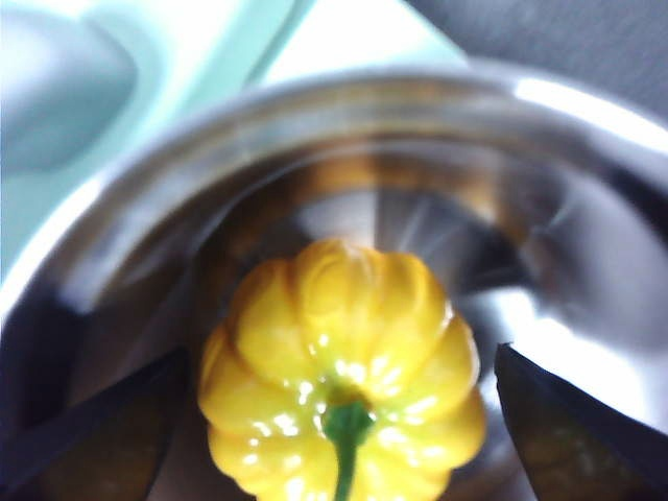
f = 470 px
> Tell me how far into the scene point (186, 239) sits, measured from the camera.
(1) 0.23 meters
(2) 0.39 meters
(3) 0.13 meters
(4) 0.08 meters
(3)
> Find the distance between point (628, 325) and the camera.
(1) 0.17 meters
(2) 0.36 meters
(1)
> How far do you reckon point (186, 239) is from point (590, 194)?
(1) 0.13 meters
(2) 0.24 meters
(1)
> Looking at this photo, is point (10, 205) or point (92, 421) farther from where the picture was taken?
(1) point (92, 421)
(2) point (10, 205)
(2)
